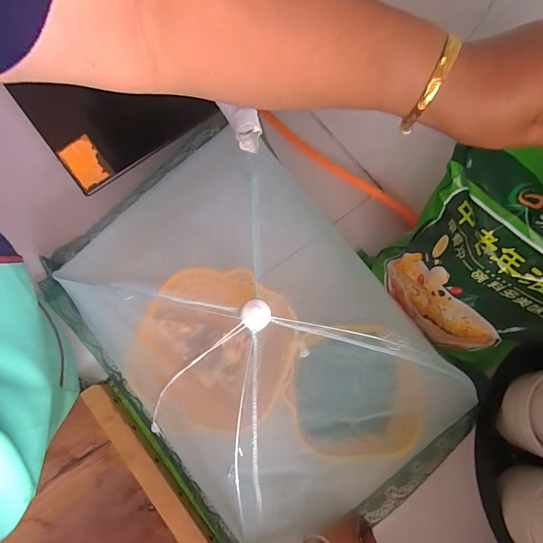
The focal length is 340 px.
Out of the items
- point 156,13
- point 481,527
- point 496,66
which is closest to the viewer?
point 156,13

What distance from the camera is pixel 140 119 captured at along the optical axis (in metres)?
0.51

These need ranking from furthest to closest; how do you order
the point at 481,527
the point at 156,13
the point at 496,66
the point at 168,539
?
the point at 481,527 > the point at 168,539 > the point at 496,66 > the point at 156,13

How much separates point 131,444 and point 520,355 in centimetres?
59.1

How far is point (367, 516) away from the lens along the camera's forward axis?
435 mm

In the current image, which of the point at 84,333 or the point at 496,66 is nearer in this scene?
the point at 496,66

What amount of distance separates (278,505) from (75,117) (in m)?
0.58

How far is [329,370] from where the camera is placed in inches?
18.56

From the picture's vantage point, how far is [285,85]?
24.1 centimetres

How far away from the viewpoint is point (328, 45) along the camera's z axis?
0.732 feet

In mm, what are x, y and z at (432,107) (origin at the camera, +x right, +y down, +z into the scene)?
(109, -108, 251)

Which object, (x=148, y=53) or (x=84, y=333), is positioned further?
(x=84, y=333)

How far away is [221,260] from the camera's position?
0.57m

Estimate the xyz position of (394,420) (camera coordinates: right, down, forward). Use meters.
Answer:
(0.164, 0.202, 0.432)

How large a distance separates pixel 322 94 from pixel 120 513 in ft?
1.77

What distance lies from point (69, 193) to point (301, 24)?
52.0 cm

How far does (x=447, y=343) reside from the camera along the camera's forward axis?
0.49 m

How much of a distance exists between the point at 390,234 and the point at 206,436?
42.2 cm

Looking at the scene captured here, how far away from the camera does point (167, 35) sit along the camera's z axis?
219 mm

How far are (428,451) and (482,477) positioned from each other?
0.346ft

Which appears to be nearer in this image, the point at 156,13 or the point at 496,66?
the point at 156,13

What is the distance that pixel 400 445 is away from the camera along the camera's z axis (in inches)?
16.31

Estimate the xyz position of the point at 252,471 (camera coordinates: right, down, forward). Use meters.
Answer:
(-0.018, 0.194, 0.299)
